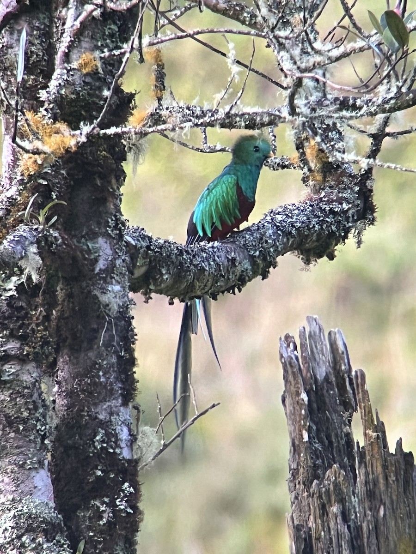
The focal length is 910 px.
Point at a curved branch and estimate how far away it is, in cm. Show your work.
Pixel: (249, 245)
Edge pixels: (131, 283), (372, 207)
Span in the image = √((372 − 131)² + (283 − 207)²) = 253 px
Actual span ≈ 57.6 cm
Depth = focal length × actual span ÷ span in the image = 910 × 57.6 ÷ 253 = 207.2 cm
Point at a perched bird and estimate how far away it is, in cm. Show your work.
Pixel: (213, 227)
Edge pixels: (182, 447), (249, 135)
Span in the image = √((249 − 182)² + (447 − 135)²) = 319 px
Actual span ≈ 89.1 cm
Depth = focal length × actual span ÷ span in the image = 910 × 89.1 ÷ 319 = 254.2 cm
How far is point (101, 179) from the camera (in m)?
1.685
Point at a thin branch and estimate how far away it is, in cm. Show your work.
Pixel: (223, 53)
Edge pixels: (149, 0), (285, 88)
Span in the image = √((285 − 149)² + (88 − 0)²) = 162 px
Actual span ≈ 34.0 cm
Depth = focal length × actual span ÷ span in the image = 910 × 34.0 ÷ 162 = 191.0 cm
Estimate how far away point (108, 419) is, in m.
1.645
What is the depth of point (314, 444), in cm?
204.4
